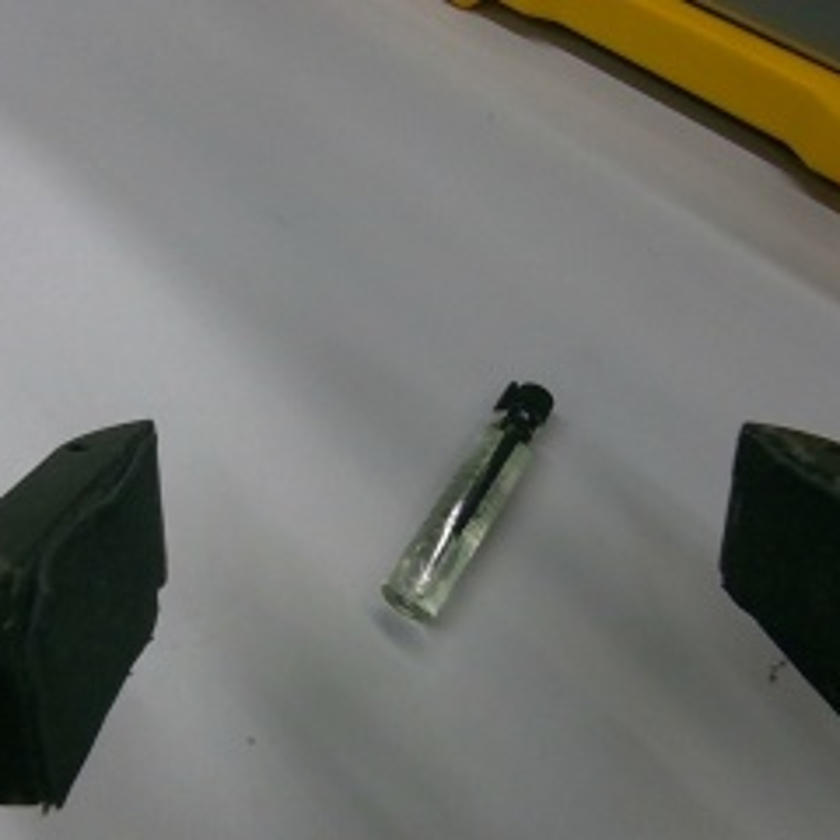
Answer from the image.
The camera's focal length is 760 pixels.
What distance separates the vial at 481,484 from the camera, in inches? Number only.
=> 5.5
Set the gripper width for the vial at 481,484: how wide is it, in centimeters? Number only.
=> 1.0
